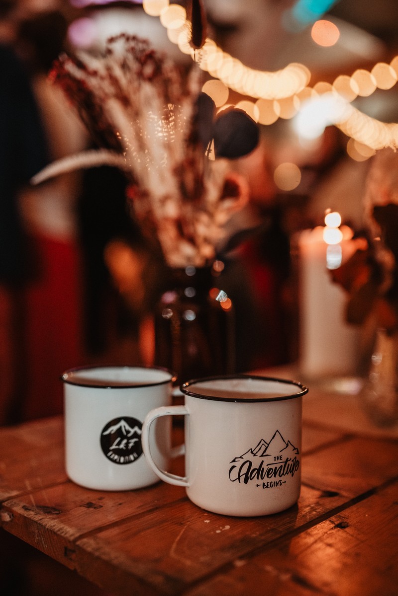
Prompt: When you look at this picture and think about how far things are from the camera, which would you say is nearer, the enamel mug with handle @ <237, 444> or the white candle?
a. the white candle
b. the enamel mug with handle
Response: b.

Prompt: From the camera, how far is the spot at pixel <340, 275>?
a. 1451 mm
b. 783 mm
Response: b.

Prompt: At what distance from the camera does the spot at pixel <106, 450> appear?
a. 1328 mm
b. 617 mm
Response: b.

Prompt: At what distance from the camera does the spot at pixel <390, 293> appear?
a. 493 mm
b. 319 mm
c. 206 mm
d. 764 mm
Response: d.

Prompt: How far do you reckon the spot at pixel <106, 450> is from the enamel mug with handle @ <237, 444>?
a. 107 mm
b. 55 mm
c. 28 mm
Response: a.

